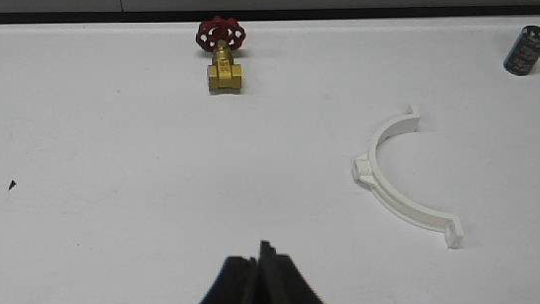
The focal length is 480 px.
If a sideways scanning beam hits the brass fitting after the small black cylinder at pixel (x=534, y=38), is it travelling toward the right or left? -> left
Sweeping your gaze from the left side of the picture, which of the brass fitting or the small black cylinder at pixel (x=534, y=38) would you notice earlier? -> the brass fitting
